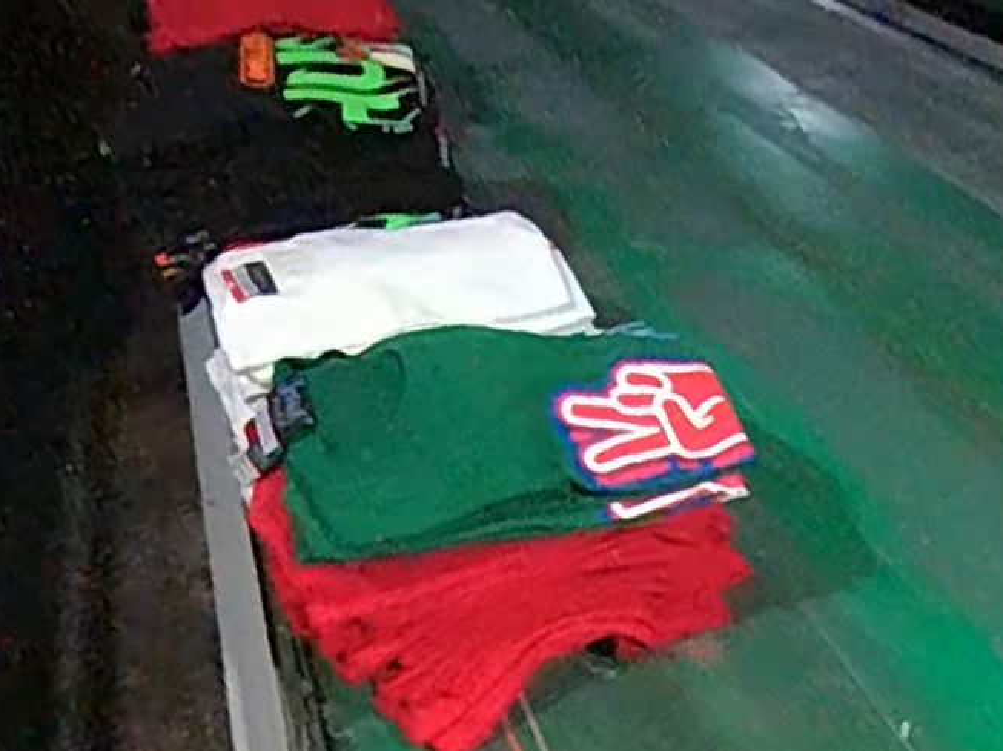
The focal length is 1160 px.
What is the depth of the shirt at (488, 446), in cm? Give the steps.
Edge pixels: (284, 464), (733, 404)
Actual size ~ 30.7 cm
Size in the image = sqrt((733 - 284)**2 + (464 - 404)**2) = 453 px
Distance = focal length * actual size / size in the image = 1160 * 30.7 / 453 = 78.6 cm
